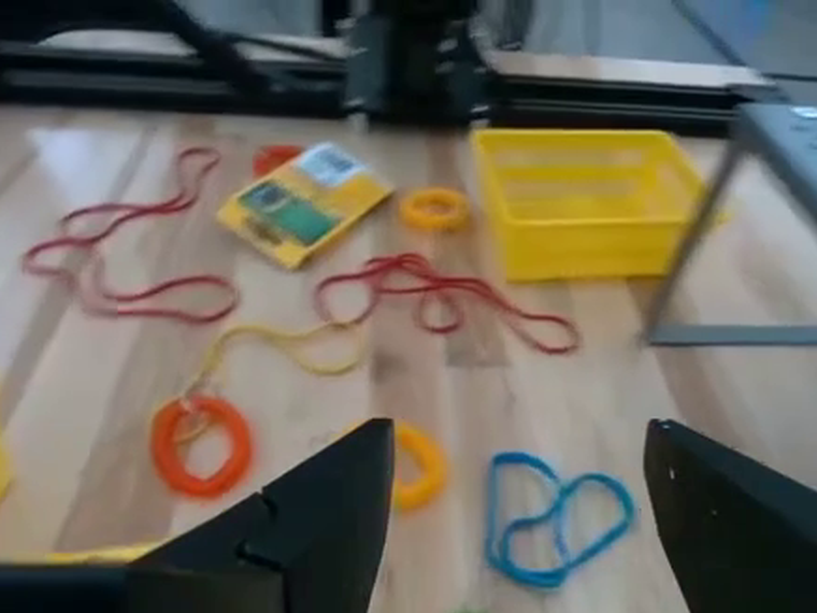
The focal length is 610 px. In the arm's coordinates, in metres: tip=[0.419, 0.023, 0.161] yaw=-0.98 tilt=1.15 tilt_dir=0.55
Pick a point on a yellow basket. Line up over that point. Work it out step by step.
Yellow basket: at (593, 193)
Where the gripper would land: below the picture
Offset right in the picture ~ 0.108 m
Offset up in the picture ~ 0.361 m
Picture right, in the arm's axes = (cos(yaw), sin(yaw)) = (cos(-0.98), sin(-0.98)) = (0.557, -0.830)
Picture up, in the arm's axes = (-sin(yaw), cos(yaw)) = (0.830, 0.557)
Move = offset right * picture right + offset up * picture up = 0.108 * (0.557, -0.830) + 0.361 * (0.830, 0.557) = (0.360, 0.111) m
Target = tip + move = (0.419, 0.023) + (0.360, 0.111) = (0.779, 0.134) m
Length of the move = sqrt(0.360**2 + 0.111**2) = 0.377 m
Already lined up (within 0.02 m)? 0.377 >= 0.02, so no
